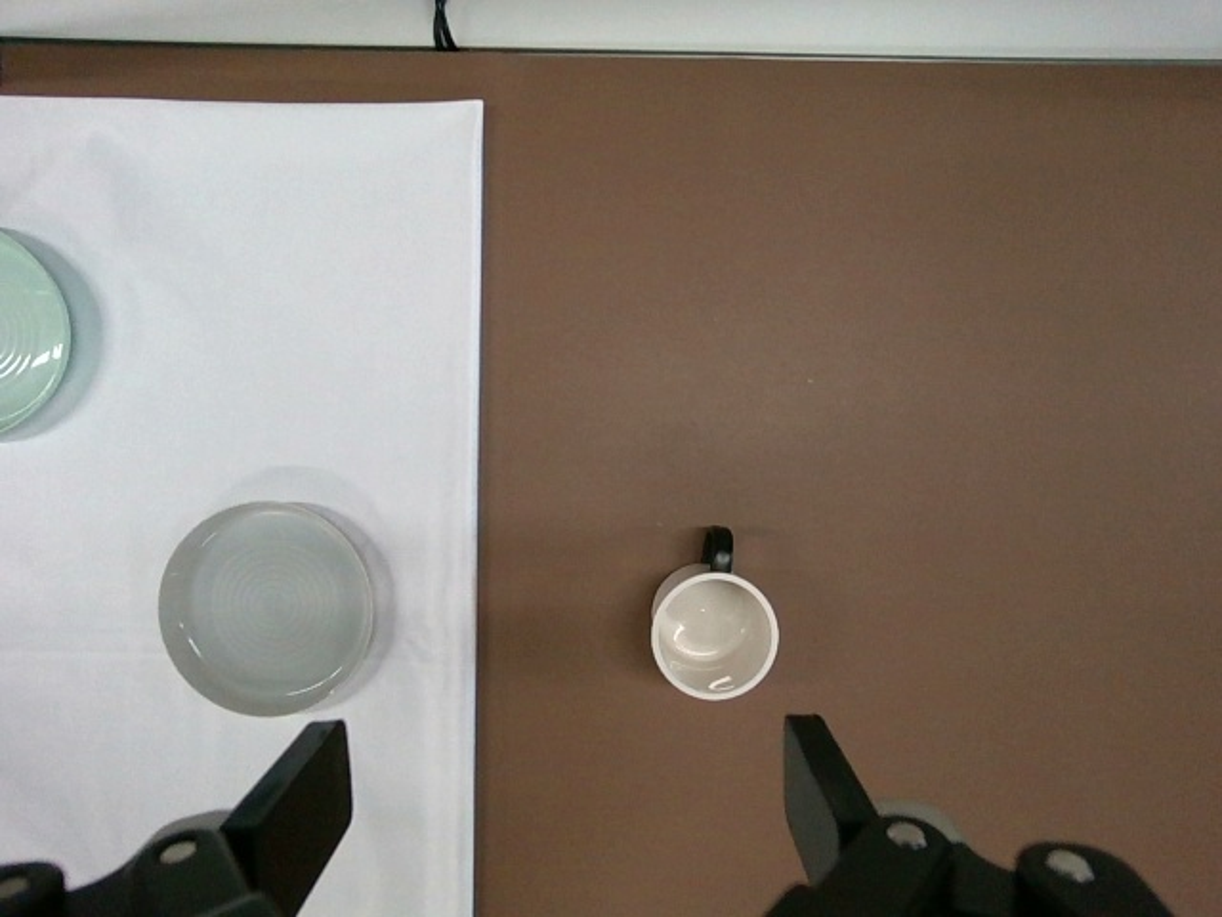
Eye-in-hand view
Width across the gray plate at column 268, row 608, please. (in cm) 19.0 cm
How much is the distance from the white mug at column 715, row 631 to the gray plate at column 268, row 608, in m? 0.386 m
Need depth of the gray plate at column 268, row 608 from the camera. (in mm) 637 mm
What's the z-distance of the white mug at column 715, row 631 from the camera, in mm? 630 mm
